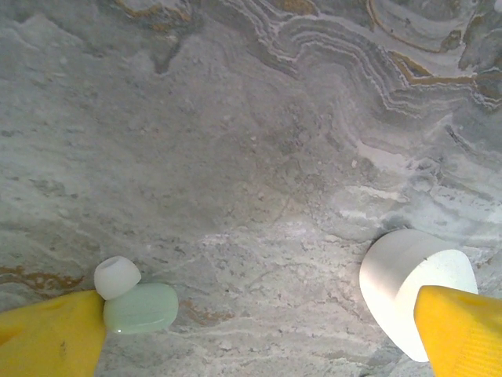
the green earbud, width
It's about 1.9 cm across.

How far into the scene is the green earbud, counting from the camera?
I'd say 9.2 cm.

